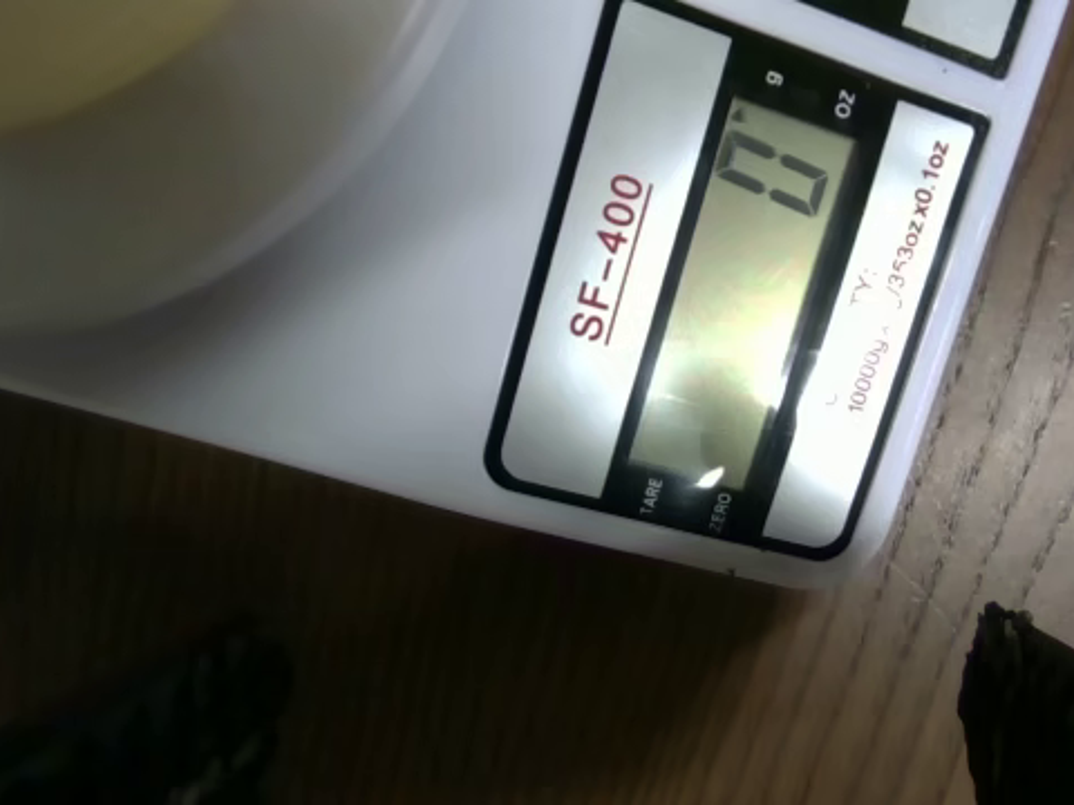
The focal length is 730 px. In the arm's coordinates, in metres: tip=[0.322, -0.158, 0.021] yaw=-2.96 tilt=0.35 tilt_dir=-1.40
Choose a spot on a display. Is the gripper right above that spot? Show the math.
Display: pixel (779, 166)
Going straight down, the gripper lands at: (628, 579)
Error right in the image ≈ 0.021 m
Error up in the image ≈ 0.065 m
Image right, in the arm's axes = (cos(yaw), sin(yaw)) = (cos(-2.96), sin(-2.96)) = (-0.984, -0.181)
Image up, in the arm's axes = (-sin(yaw), cos(yaw)) = (0.181, -0.984)
Move = error right × image right + error up × image up = 0.021 × (-0.984, -0.181) + 0.065 × (0.181, -0.984) = (-0.009, -0.068) m
Goal = tip + move = (0.322, -0.158) + (-0.009, -0.068) = (0.313, -0.226) m
Distance to move = √((-0.009)² + (-0.068)²) = 0.069 m
Lined up (within 0.02 m)? 0.069 ≥ 0.02, so no
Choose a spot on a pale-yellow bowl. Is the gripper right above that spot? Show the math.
Pale-yellow bowl: pixel (19, 59)
Going straight down, the gripper lands at: (628, 579)
Error right in the image ≈ -0.065 m
Error up in the image ≈ 0.071 m
Image right, in the arm's axes = (cos(yaw), sin(yaw)) = (cos(-2.96), sin(-2.96)) = (-0.984, -0.181)
Image up, in the arm's axes = (-sin(yaw), cos(yaw)) = (0.181, -0.984)
Move = error right × image right + error up × image up = -0.065 × (-0.984, -0.181) + 0.071 × (0.181, -0.984) = (0.077, -0.058) m
Goal = tip + move = (0.322, -0.158) + (0.077, -0.058) = (0.399, -0.216) m
Distance to move = √(0.077² + (-0.058)²) = 0.096 m
Lined up (within 0.02 m)? 0.096 ≥ 0.02, so no
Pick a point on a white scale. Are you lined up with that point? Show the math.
White scale: pixel (591, 336)
Going straight down, the gripper lands at: (628, 579)
Error right in the image ≈ -0.005 m
Error up in the image ≈ 0.042 m
Image right, in the arm's axes = (cos(yaw), sin(yaw)) = (cos(-2.96), sin(-2.96)) = (-0.984, -0.181)
Image up, in the arm's axes = (-sin(yaw), cos(yaw)) = (0.181, -0.984)
Move = error right × image right + error up × image up = -0.005 × (-0.984, -0.181) + 0.042 × (0.181, -0.984) = (0.013, -0.040) m
Goal = tip + move = (0.322, -0.158) + (0.013, -0.040) = (0.335, -0.198) m
Distance to move = √(0.013² + (-0.040)²) = 0.042 m
Lined up (within 0.02 m)? 0.042 ≥ 0.02, so no
